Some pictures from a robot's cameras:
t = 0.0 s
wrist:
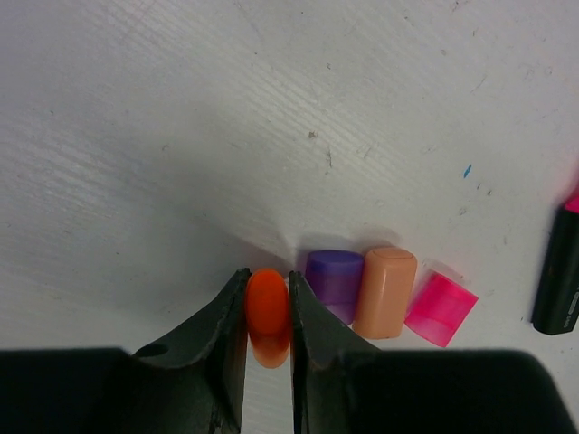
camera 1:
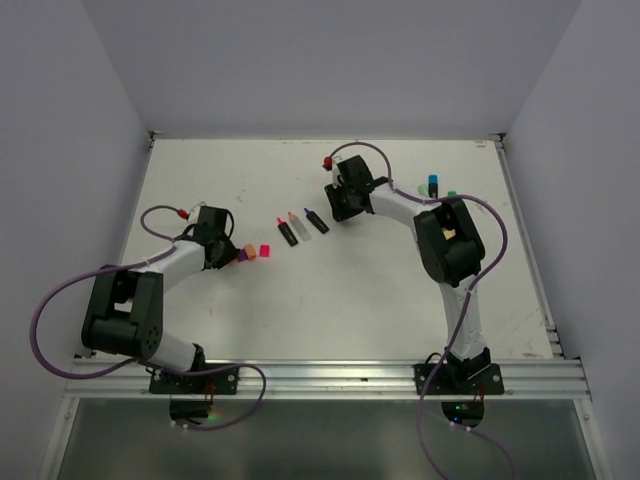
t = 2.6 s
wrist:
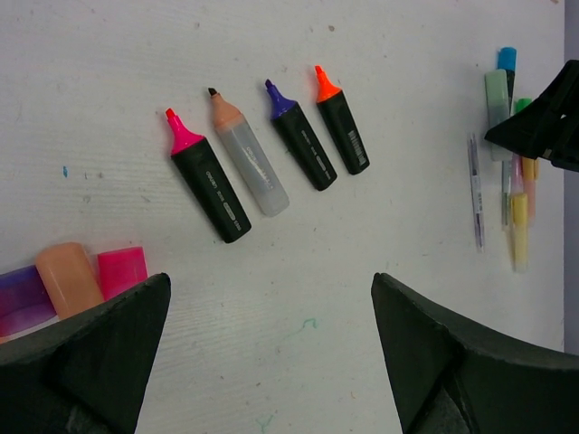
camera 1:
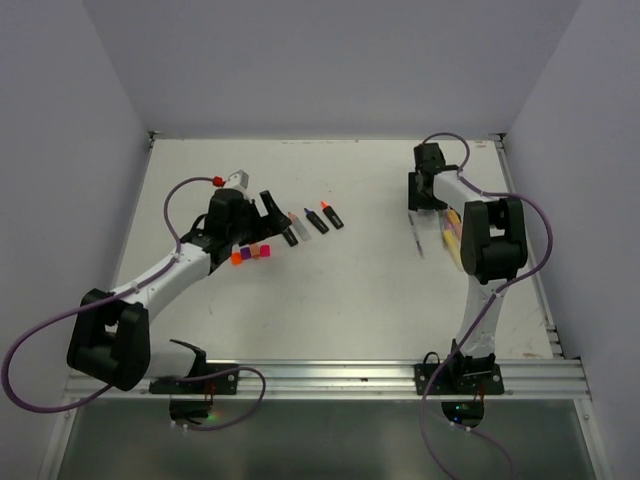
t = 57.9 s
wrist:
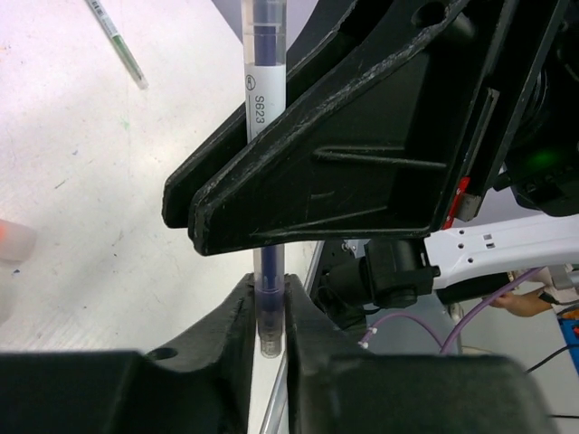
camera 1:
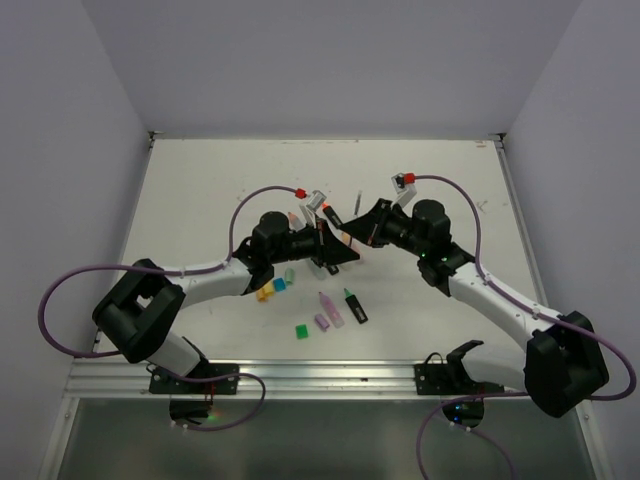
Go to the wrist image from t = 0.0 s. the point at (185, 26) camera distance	0.117 metres
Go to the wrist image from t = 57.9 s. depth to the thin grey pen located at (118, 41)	0.352 metres
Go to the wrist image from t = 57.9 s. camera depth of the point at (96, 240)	0.272 metres
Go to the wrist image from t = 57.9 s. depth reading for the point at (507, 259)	0.376 metres
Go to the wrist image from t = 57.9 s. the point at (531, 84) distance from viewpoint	0.113 metres
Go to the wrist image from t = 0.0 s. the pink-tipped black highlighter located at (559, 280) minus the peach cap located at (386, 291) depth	0.036 metres
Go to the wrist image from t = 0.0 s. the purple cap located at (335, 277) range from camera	0.147 metres
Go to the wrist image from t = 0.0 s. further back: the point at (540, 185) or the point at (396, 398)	the point at (540, 185)
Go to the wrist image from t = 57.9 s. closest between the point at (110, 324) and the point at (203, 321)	the point at (203, 321)
